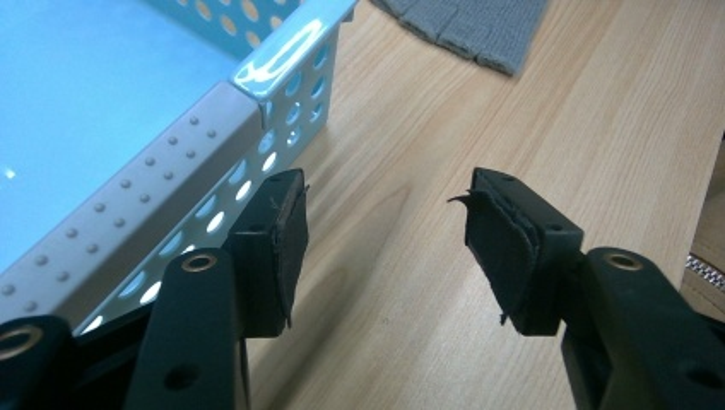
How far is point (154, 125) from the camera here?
0.546 ft

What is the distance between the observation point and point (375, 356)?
0.14 metres

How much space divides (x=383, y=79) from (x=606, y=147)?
122 millimetres

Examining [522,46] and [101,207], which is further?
[522,46]

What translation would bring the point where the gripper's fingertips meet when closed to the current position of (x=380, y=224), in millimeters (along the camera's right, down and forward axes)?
(3, 13, 53)

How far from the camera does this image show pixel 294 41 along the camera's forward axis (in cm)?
9.0

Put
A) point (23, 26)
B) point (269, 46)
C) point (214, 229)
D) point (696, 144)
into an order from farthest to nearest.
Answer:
point (696, 144)
point (23, 26)
point (214, 229)
point (269, 46)

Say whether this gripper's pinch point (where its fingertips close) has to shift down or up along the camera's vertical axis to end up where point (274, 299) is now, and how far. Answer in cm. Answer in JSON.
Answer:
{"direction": "down", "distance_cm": 2.5}

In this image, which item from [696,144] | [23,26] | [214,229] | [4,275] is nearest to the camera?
[4,275]

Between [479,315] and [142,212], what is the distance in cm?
12.8

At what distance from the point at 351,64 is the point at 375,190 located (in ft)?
0.24

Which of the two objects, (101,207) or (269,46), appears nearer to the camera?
(101,207)

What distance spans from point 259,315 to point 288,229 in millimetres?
19

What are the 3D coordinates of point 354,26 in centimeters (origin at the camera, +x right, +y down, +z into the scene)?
(-0.4, -10.1, 20.8)

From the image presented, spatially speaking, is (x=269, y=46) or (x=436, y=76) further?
(x=436, y=76)

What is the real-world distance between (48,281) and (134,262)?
13mm

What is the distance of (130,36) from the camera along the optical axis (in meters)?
0.18

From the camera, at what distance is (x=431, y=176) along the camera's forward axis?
0.569 feet

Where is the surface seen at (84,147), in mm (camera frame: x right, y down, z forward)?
(-119, -25, 158)

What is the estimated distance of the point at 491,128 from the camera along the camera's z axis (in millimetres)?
189

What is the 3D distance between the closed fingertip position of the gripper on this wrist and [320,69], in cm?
5.4

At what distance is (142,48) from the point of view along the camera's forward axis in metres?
0.18

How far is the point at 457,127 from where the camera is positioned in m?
0.19

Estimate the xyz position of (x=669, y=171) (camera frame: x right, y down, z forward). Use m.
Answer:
(0.160, -0.018, 0.191)

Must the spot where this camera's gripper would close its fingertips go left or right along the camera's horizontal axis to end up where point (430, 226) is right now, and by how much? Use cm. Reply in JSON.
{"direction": "right", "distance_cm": 2.5}

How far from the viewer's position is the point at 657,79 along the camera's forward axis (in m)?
0.22

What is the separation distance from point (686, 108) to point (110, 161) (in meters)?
0.30
